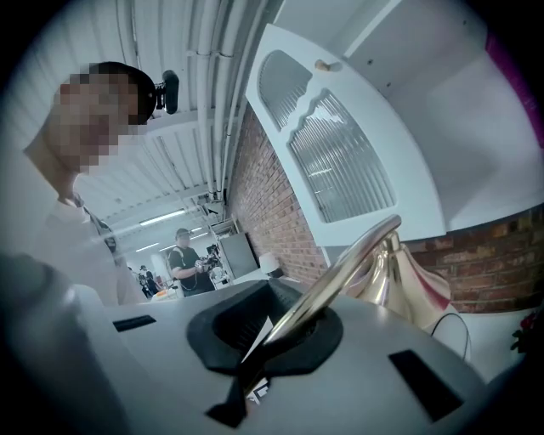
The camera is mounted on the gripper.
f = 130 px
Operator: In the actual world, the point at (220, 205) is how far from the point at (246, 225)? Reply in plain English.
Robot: Just about 1.42 metres.
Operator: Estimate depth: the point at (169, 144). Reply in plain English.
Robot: It's roughly 1.45 metres from the lens.
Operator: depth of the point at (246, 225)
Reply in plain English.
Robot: The point at (246, 225) sits about 2.45 metres away.
